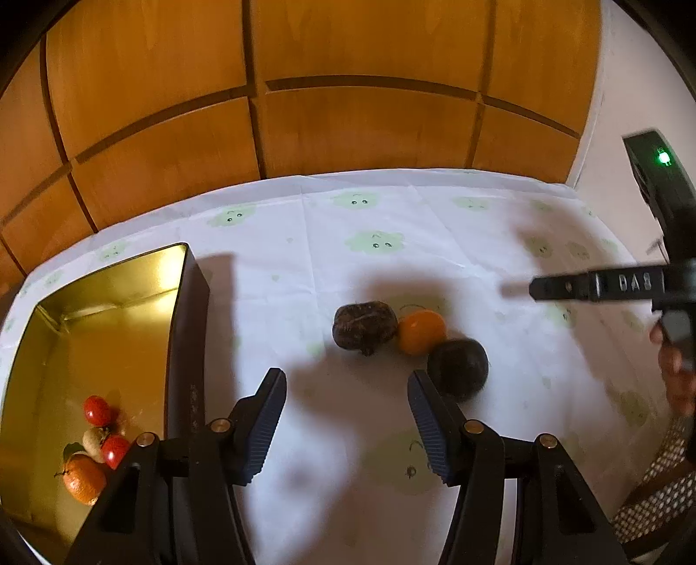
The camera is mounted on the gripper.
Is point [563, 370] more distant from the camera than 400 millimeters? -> nope
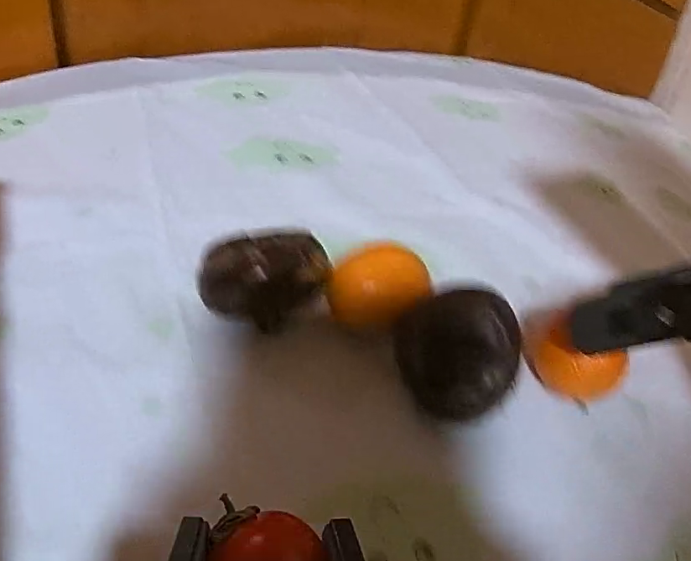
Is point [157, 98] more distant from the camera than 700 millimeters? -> nope
